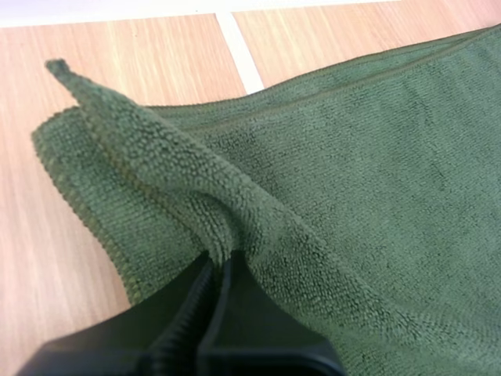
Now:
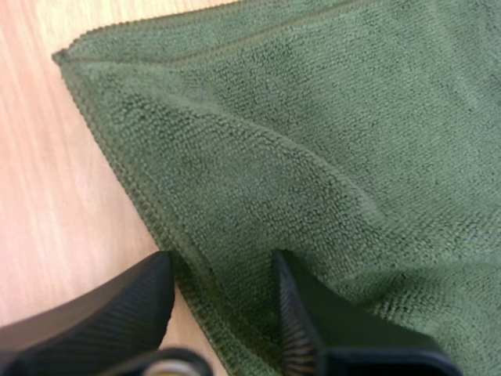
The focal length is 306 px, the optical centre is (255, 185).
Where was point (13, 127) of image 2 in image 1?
out of view
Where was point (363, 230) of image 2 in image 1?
out of view
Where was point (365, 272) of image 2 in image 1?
out of view
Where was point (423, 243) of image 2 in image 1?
out of view
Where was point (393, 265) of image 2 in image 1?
out of view
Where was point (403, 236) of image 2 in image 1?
out of view
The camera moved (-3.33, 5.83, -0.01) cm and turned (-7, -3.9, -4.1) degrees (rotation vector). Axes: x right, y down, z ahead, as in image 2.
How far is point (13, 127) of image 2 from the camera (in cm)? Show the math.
Same point in image 1: out of view, so can't triangulate
Depth by eye ≈ 12.1 cm
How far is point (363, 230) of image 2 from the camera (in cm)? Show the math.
Same point in image 1: out of view, so can't triangulate
Depth by eye ≈ 12.7 cm
